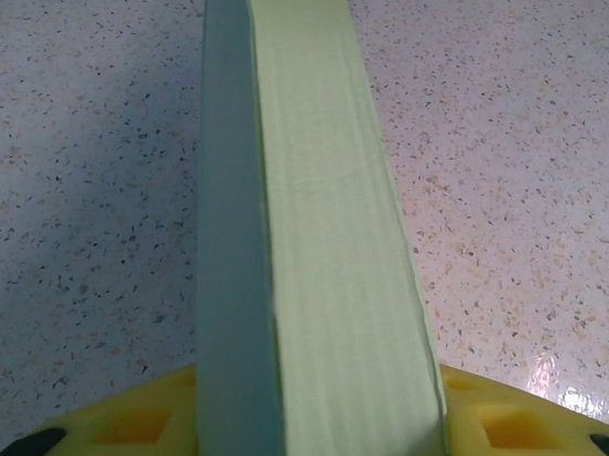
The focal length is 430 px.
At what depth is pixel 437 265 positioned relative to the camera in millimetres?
200

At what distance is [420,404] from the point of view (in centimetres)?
6.5

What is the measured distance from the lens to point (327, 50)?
0.303ft

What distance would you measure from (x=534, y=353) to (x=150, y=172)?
19.5 cm

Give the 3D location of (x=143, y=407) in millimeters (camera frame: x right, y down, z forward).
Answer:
(-26, 29, 70)

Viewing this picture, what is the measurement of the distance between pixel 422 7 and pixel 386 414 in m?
0.30

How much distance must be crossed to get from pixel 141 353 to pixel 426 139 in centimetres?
17.7

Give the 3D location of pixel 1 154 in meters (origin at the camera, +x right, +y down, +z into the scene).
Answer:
(-0.147, -0.035, 0.212)

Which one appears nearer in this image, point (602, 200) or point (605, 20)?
point (602, 200)

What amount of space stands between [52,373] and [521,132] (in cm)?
26.0

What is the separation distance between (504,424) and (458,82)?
0.779ft

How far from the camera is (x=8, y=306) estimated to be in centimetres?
17.7

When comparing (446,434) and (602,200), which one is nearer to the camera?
(446,434)

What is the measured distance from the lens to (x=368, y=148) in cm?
8.6

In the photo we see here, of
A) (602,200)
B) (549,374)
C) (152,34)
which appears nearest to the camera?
(549,374)

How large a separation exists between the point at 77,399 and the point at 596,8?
0.41 m

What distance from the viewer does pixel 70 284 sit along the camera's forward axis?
0.18 meters

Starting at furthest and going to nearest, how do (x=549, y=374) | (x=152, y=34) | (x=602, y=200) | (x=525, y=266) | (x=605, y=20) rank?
(x=605, y=20) → (x=152, y=34) → (x=602, y=200) → (x=525, y=266) → (x=549, y=374)

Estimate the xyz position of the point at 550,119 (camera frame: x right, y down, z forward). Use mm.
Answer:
(147, -65, 251)

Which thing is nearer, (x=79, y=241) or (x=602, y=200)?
(x=79, y=241)

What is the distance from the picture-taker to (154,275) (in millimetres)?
188

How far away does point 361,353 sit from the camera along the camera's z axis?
0.07 meters

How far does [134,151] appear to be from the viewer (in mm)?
219
